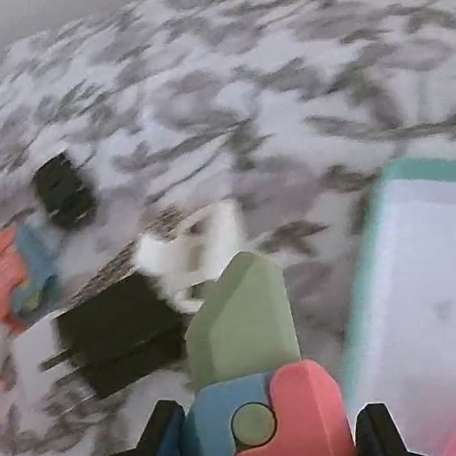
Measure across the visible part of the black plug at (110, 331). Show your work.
Real size ≈ 4.4 cm
Opposite edges: (91, 297), (138, 380)
Size in pixels = √((138 − 91)² + (380 − 297)²) = 95 px
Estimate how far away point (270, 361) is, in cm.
11.7
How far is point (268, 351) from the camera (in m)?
0.117
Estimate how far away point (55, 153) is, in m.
0.333
